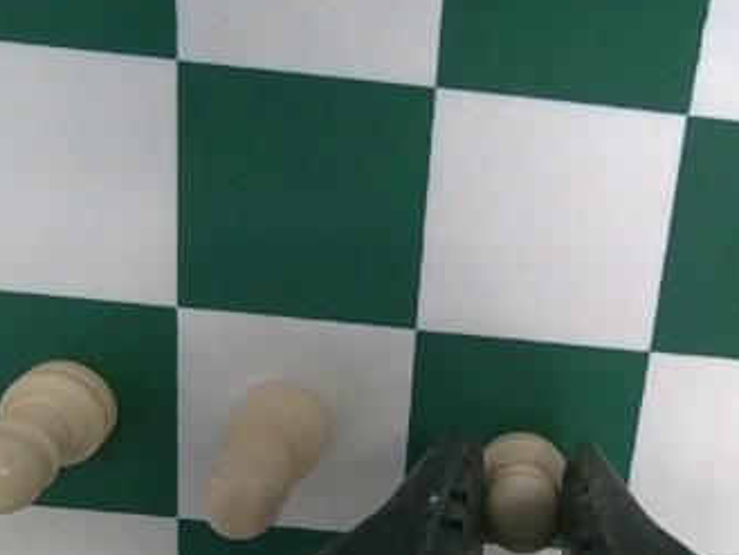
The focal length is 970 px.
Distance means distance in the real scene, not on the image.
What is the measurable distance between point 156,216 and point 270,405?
0.033 m

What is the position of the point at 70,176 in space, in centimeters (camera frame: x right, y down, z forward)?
(-4.3, -1.4, 15.3)

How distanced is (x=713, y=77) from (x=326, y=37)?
0.181 feet

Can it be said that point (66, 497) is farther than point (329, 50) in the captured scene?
Yes

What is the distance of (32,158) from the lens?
153 millimetres

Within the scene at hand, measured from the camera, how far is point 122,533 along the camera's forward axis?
0.555ft

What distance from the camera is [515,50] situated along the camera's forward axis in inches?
5.47

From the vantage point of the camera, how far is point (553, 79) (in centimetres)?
13.9

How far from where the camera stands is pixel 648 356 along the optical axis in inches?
5.85

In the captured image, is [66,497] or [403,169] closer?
[403,169]

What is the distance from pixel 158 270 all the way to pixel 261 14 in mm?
41

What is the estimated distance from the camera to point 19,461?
5.51 inches

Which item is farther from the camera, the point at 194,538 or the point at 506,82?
the point at 194,538

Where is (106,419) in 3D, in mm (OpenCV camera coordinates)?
(-40, 22, 160)

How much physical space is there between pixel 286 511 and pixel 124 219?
53mm

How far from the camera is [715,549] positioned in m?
0.156

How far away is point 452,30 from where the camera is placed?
0.139m

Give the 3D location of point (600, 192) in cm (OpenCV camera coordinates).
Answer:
(3.5, -1.3, 14.3)

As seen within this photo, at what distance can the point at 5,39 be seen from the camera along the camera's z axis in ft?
0.488

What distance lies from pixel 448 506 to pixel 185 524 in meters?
0.071
